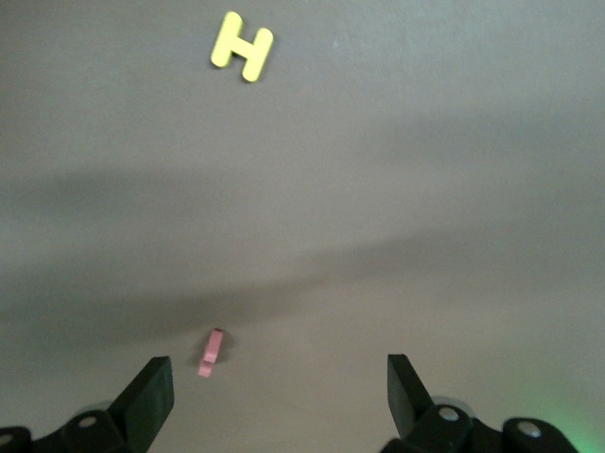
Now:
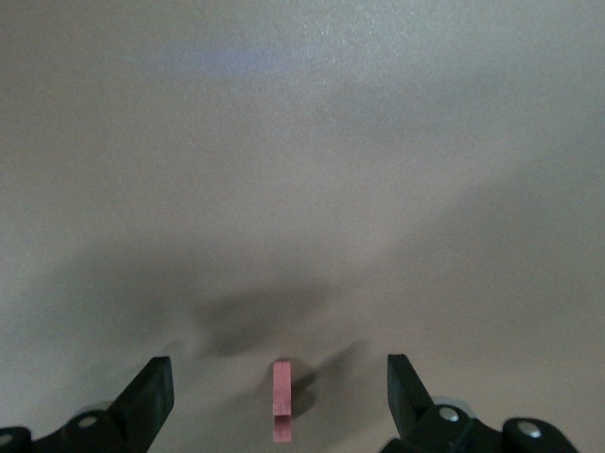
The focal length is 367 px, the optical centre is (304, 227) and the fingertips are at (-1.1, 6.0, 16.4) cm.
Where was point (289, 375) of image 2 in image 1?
[221, 338]
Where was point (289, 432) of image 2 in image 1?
[209, 370]
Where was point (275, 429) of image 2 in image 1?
[201, 368]
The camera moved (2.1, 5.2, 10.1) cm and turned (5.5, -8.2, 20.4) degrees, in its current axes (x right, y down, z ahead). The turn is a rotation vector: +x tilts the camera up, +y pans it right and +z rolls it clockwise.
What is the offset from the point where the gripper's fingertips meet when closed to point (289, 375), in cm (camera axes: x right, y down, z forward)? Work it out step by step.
Match in image 1: (221, 338)
Lens distortion: small
Corrected for the turn = (221, 338) rotated by (-5.5, 8.2, -20.4) degrees = (323, 389)
Parallax in x = 323 - 289 = 34 px
Pixels from centre = 323 - 304 = 19 px
Depth = (focal length * move right - pixels from centre * move ahead) / parallax = (367 * 2.1 - 19 * 10.1) / 34 = (770.7 - 191.9) / 34 = 578.8 / 34 = 17.0 cm
Right of the camera = (x - centre x) * depth / focal length = (289 - 304) * 17.0 / 367 = -0.7 cm
Down from the camera = (y - centre y) * depth / focal length = (375 - 227) * 17.0 / 367 = 6.9 cm
Offset = (right, down, depth) - fingertips = (-0.7, 6.9, 17.0) - (-1.1, 6.0, 16.4) = (0.4, 0.9, 0.6) cm
Between the fingers? maybe
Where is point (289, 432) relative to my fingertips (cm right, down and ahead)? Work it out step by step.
Match in image 1: (209, 370)
Lens distortion: small
Corrected for the turn = (209, 370) rotated by (-5.5, 8.2, -20.4) degrees = (322, 425)
Parallax in x = 322 - 289 = 33 px
Pixels from centre = 322 - 304 = 18 px
Depth = (focal length * move right - pixels from centre * move ahead) / parallax = (367 * 2.1 - 18 * 10.1) / 33 = (770.7 - 181.8) / 33 = 588.9 / 33 = 17.8 cm
Right of the camera = (x - centre x) * depth / focal length = (289 - 304) * 17.8 / 367 = -0.7 cm
Down from the camera = (y - centre y) * depth / focal length = (432 - 227) * 17.8 / 367 = 9.9 cm
Offset = (right, down, depth) - fingertips = (-0.7, 9.9, 17.8) - (-1.1, 6.0, 16.4) = (0.4, 3.9, 1.4) cm
Between the fingers? no
